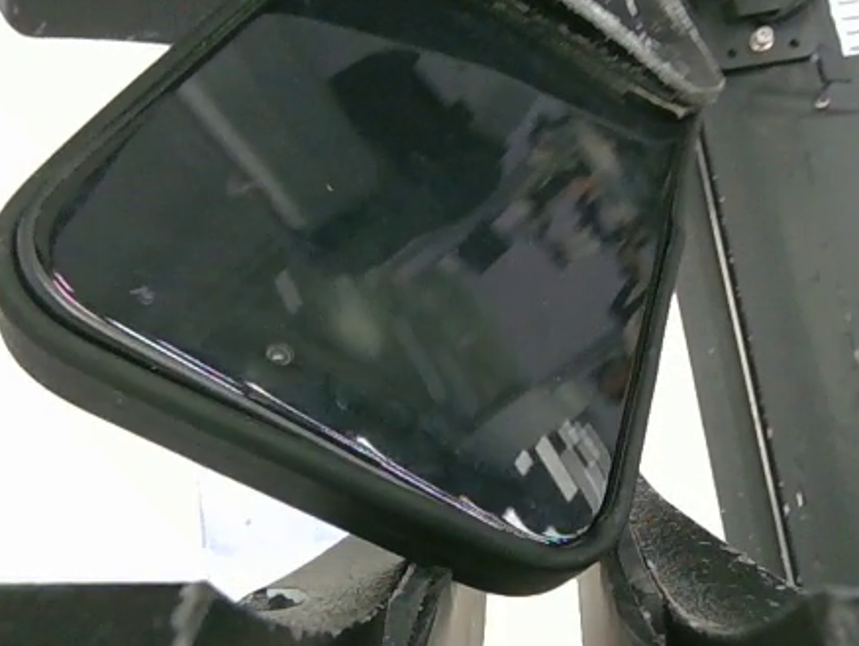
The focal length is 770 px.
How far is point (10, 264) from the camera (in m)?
0.073
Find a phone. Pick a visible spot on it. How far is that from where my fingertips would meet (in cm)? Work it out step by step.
Where the fingertips would meet: at (539, 452), depth ≈ 14.9 cm
Phone: at (352, 258), depth ≈ 9.4 cm
Ahead = object depth - fingertip depth = 9.4 - 14.9 = -5.5 cm
Right of the fingertips ≈ -2.3 cm
Down from the fingertips ≈ -3.0 cm
Total distance = sqrt(ahead^2 + right^2 + down^2) = sqrt((-5.5)^2 + (-2.3)^2 + (-3.0)^2) = 6.7 cm
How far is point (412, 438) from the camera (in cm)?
8.5
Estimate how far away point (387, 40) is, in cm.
11.7
